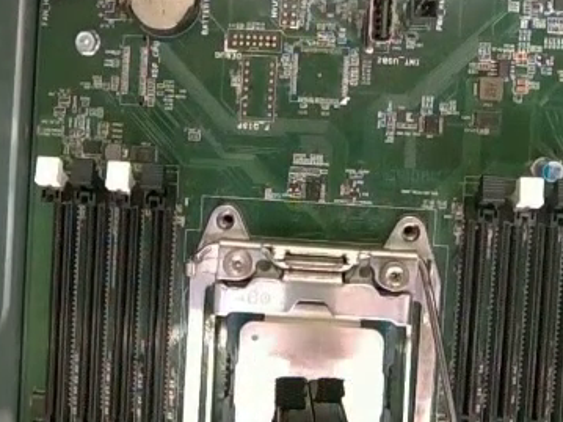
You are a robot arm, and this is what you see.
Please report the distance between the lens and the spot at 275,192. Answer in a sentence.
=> The image puts the spot at 275,192 at a depth of 0.190 m.
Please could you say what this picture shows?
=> It shows a close view from above of a green computer motherboard, with dark gripper tips over the processor in its metal socket.
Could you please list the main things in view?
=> A green circuit board, a metal processor socket, black memory slots with black and white latches, a round silver battery, and dark gripper tips.
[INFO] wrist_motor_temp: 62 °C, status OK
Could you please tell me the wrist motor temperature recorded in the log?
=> 62 °C
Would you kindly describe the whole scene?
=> A green computer motherboard is seen from above, with a processor held in a metal socket frame near the bottom centre. Rows of black memory slots stand on both sides of the socket, and small electronic components fill the upper part of the board. Two dark gripper tips reach in from the bottom edge over the processor.
